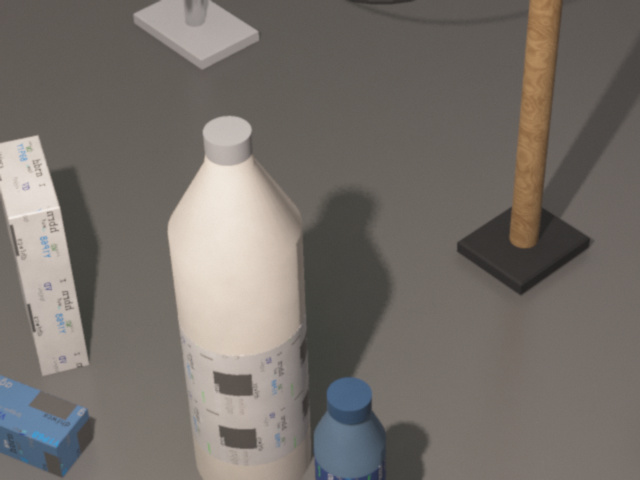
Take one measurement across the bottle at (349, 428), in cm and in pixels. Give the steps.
Actual size ≈ 4.6 cm
Edges: (316, 428), (384, 428)
Size in the image = 384 - 316 = 68 px
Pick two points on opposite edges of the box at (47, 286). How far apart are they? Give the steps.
Actual size ≈ 19.0 cm
Edges: (16, 140), (66, 369)
Size in the image = √((66 - 16)² + (369 - 140)²) = 234 px
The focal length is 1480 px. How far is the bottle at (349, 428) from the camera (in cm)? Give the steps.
Depth = focal length · actual size / size in the image = 1480 · 4.6 / 68 = 100.1 cm
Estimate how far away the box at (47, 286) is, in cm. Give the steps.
Depth = focal length · actual size / size in the image = 1480 · 19.0 / 234 = 120.2 cm
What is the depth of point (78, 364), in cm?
119.5
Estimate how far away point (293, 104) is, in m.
1.452
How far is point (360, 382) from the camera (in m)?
0.988
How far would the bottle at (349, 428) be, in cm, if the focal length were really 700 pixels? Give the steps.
Depth = focal length · actual size / size in the image = 700 · 4.6 / 68 = 47.4 cm
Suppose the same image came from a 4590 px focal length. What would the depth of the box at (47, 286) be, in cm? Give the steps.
Depth = focal length · actual size / size in the image = 4590 · 19.0 / 234 = 372.7 cm
